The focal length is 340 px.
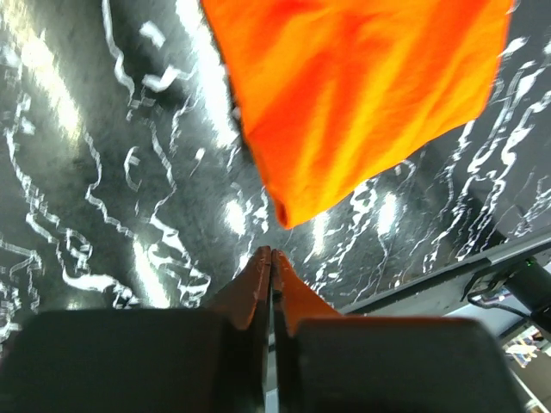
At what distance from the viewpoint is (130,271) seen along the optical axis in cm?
24.0

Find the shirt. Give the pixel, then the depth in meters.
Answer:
(362, 95), 0.176 meters

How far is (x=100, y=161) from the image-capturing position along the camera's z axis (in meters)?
0.180

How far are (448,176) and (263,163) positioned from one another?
0.709ft

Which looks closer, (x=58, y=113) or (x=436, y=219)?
(x=58, y=113)

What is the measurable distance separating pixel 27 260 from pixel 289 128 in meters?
0.176

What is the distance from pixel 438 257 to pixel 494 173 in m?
0.129

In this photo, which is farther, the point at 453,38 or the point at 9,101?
the point at 453,38

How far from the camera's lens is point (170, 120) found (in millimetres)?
180

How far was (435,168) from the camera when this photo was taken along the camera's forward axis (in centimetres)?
29.9

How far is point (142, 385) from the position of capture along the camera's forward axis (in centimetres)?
3.1

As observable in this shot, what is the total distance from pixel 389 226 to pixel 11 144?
300 mm

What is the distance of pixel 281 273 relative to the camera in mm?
109

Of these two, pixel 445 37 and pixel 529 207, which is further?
pixel 529 207

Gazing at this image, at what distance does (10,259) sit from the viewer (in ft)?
0.646

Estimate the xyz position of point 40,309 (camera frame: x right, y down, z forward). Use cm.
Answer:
(-16.4, 6.9, 23.1)

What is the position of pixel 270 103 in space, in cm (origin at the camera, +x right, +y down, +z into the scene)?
(-0.3, -5.6, 17.7)

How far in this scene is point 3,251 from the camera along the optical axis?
0.629 feet
